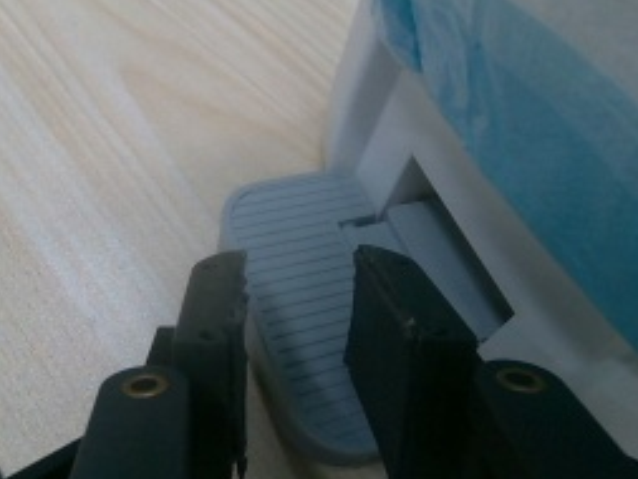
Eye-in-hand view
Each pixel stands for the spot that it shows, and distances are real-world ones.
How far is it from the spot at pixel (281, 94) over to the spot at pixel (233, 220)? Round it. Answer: Close to 8 cm.
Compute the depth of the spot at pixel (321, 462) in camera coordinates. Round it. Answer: Its depth is about 10 cm.
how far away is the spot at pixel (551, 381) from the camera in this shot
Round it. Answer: 7 cm or so.
